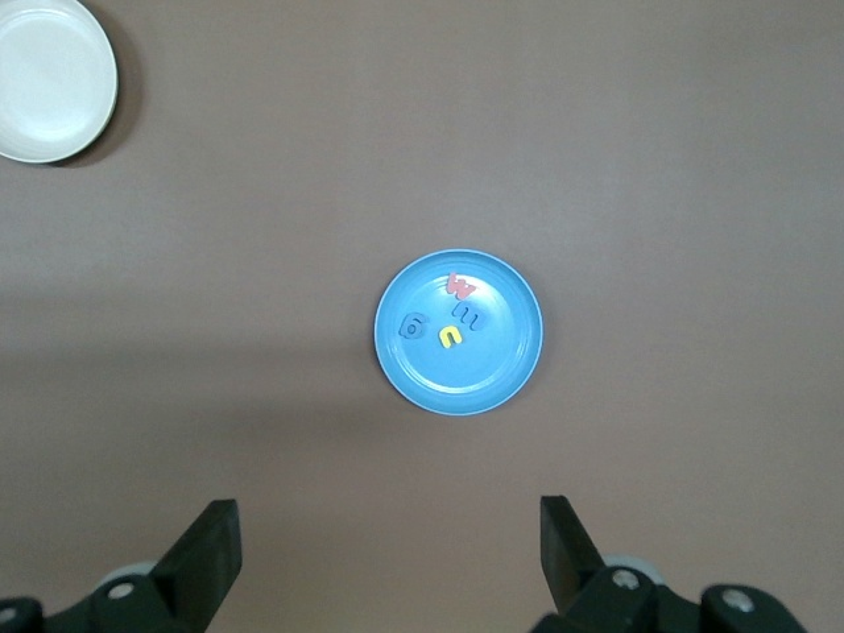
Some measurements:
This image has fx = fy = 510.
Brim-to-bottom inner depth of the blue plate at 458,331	0.6 inches
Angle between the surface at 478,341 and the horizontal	1°
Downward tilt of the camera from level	85°
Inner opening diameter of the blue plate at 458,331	7.2 inches
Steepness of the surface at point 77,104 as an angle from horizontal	0°
